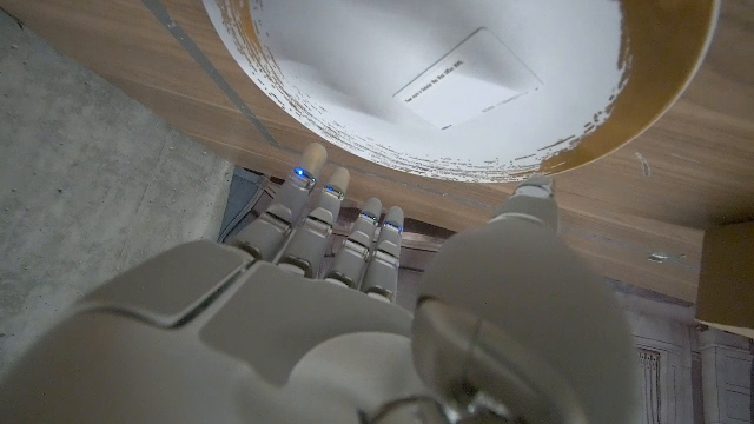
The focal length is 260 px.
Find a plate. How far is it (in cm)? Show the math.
Location: (613, 131)
Endpoints: (263, 91), (681, 91)
Apparent size = 681 - 263 = 418 px
Real size ≈ 26.0 cm
Distance from the camera = focal length · real size / apparent size = 260 · 26.0 / 418 = 16.2 cm
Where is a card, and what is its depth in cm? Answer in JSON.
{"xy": [468, 80], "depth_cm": 16.2}
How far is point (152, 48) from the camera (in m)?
0.25
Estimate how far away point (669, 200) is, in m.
0.23
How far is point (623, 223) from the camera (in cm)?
29.8
